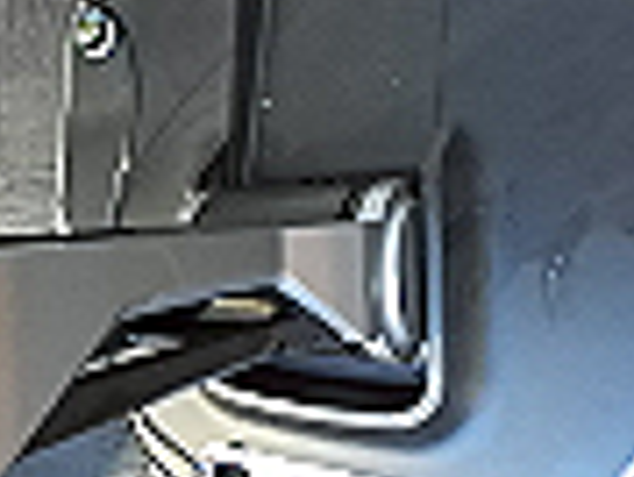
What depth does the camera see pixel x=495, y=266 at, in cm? Approx. 45.8 centimetres
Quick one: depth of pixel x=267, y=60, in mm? Approx. 592 millimetres
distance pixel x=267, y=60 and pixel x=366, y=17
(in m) Approx. 0.102 metres
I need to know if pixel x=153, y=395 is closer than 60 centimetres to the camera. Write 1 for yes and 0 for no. 1
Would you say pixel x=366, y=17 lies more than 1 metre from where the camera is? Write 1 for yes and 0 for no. 0
